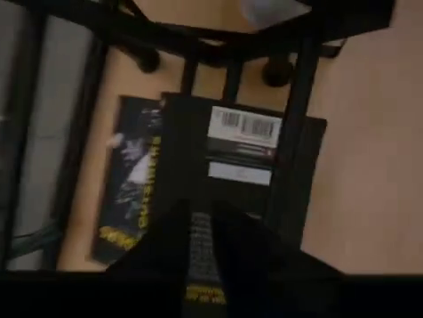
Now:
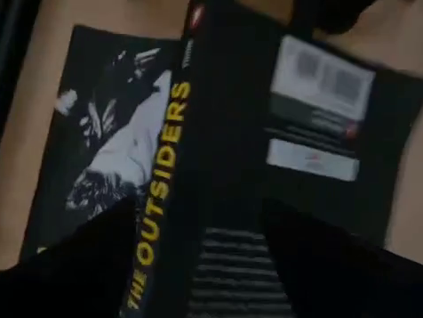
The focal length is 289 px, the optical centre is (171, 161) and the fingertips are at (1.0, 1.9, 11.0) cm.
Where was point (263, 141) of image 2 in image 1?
[204, 164]
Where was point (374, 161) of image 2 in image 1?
[290, 171]
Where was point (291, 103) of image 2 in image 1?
[221, 141]
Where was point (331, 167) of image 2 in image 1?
[253, 176]
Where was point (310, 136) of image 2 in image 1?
[237, 159]
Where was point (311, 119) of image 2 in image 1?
[237, 149]
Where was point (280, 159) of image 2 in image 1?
[217, 173]
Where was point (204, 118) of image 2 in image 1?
[170, 155]
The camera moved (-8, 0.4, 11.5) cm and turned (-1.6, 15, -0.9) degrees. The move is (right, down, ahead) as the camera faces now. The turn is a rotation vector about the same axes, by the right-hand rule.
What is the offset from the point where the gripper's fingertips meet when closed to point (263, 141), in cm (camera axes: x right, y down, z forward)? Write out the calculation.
In image 1: (204, 164)
Lens distortion: small
Without the rotation = (204, 164) rotated by (1.6, -15, 0.9) degrees = (128, 156)
Parallax in x = 128 − 263 = -135 px
Pixels from centre = 128 − 171 = -43 px
Depth = (focal length × move right − pixels from centre × move ahead) ÷ parallax = (289 × (-8) − (-43) × 11.5) ÷ (-135) = (-2312 − (-494.5)) ÷ (-135) = -1817.5 ÷ (-135) = 13.5 cm
Right of the camera = (x − centre x) × depth ÷ focal length = (263 − 171) × 13.5 ÷ 289 = 4.3 cm
Down from the camera = (y − centre y) × depth ÷ focal length = (141 − 161) × 13.5 ÷ 289 = -0.9 cm
From the fingertips = (right, down, depth) − fingertips = (4.3, -0.9, 13.5) − (1.0, 1.9, 11.0) = (3.3, -2.8, 2.5) cm
If I closed now, would that point be between the fingertips? no
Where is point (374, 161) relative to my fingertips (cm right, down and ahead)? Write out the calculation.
In image 1: (290, 171)
Lens distortion: small
Without the rotation = (290, 171) rotated by (1.6, -15, 0.9) degrees = (208, 164)
Parallax in x = 208 − 374 = -166 px
Pixels from centre = 208 − 171 = 37 px
Depth = (focal length × move right − pixels from centre × move ahead) ÷ parallax = (289 × (-8) − 37 × 11.5) ÷ (-166) = (-2312 − 425.5) ÷ (-166) = -2737.5 ÷ (-166) = 16.5 cm
Right of the camera = (x − centre x) × depth ÷ focal length = (374 − 171) × 16.5 ÷ 289 = 11.6 cm
Down from the camera = (y − centre y) × depth ÷ focal length = (161 − 161) × 16.5 ÷ 289 = 0.0 cm
From the fingertips = (right, down, depth) − fingertips = (11.6, 0.0, 16.5) − (1.0, 1.9, 11.0) = (10.6, -1.9, 5.5) cm
If I closed now, would that point be between the fingertips? no
